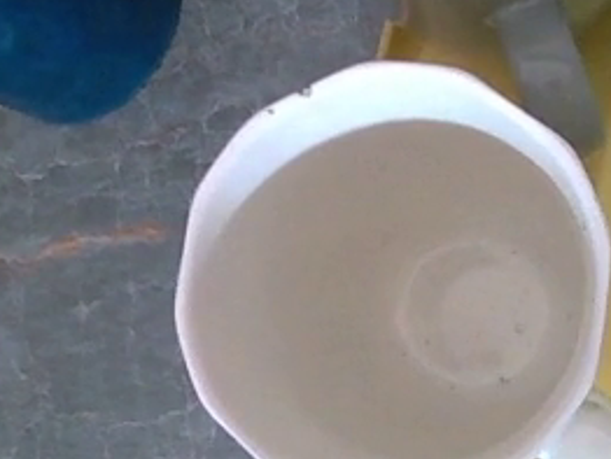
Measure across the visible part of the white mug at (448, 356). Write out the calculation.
Physical size ≈ 7.4 cm
Endpoints: (244, 449), (609, 283)
Size in pixels = √((609 - 244)² + (449 - 283)²) = 401 px
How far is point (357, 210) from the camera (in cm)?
22.2
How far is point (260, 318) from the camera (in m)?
0.195
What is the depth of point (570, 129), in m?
0.192
